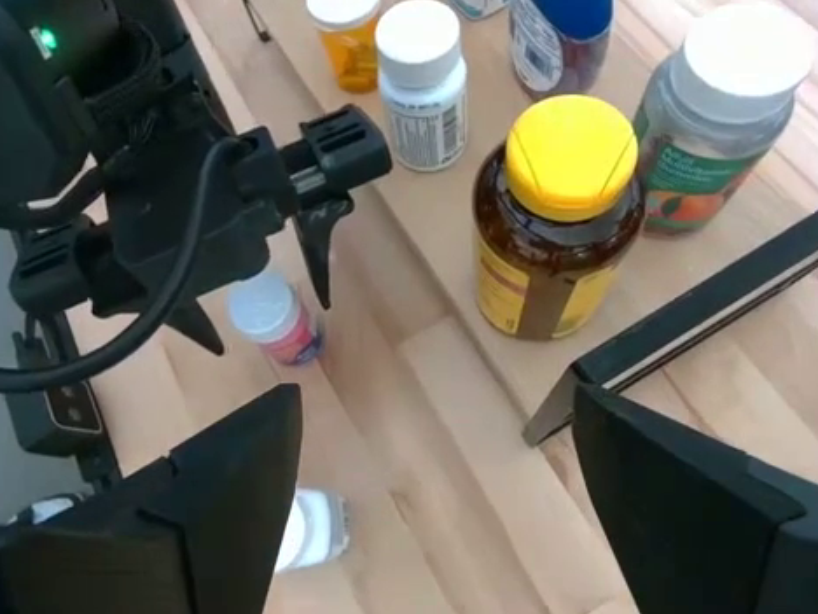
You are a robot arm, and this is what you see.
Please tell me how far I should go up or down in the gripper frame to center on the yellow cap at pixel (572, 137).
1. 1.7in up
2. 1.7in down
1. 1.7in up
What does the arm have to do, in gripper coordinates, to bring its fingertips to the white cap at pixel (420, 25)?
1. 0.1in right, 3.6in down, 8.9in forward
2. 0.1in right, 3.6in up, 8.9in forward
2. 0.1in right, 3.6in up, 8.9in forward
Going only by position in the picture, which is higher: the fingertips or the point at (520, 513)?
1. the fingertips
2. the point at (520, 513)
1. the fingertips
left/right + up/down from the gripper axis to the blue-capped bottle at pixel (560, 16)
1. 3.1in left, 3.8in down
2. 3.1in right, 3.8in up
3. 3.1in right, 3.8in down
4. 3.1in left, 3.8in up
2. 3.1in right, 3.8in up
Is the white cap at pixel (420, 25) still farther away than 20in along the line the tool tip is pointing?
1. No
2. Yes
1. No
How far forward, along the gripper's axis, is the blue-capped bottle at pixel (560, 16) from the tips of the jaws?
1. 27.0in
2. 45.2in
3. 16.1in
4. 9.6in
4. 9.6in
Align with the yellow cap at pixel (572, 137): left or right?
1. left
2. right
2. right
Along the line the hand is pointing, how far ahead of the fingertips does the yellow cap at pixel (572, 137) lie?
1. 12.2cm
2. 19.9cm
1. 12.2cm
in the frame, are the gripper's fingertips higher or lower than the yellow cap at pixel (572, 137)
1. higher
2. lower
2. lower
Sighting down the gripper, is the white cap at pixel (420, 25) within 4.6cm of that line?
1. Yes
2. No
2. No
